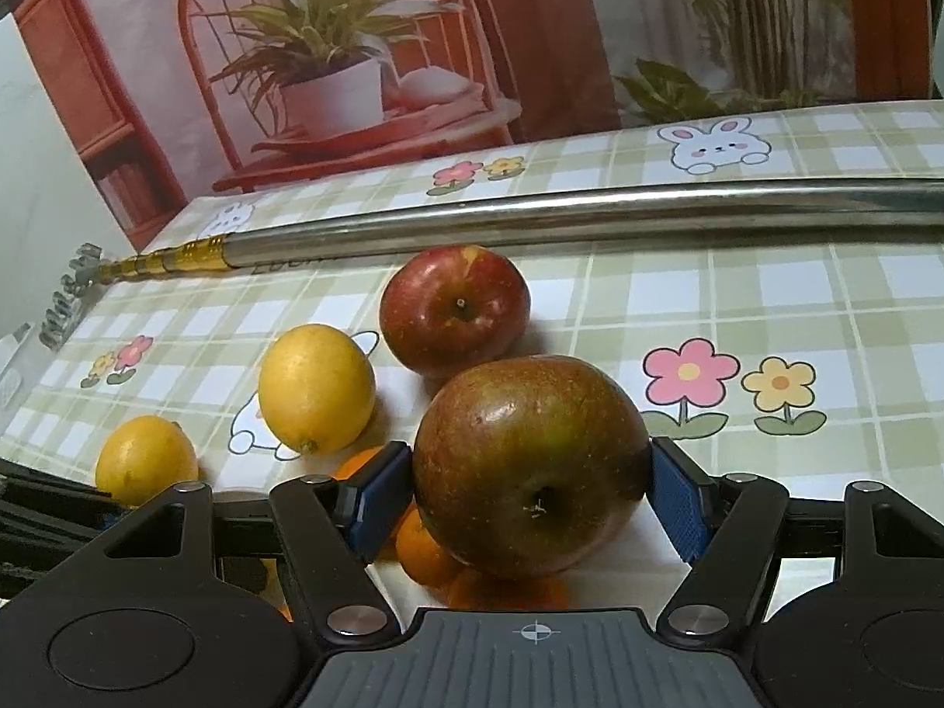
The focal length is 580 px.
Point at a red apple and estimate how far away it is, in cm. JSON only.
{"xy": [454, 309], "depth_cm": 24.6}
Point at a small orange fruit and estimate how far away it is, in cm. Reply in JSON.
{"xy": [420, 554], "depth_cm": 18.3}
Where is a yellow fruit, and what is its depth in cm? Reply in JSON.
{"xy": [316, 383], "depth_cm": 23.0}
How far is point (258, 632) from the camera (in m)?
0.050
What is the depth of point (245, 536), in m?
0.081
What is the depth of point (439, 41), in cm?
60.0
